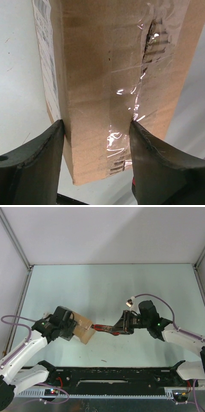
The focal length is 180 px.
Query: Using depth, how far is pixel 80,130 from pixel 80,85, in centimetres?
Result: 3.6
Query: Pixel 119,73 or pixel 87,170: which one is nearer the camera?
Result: pixel 119,73
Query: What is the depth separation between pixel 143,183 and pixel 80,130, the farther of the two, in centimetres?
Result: 3.0
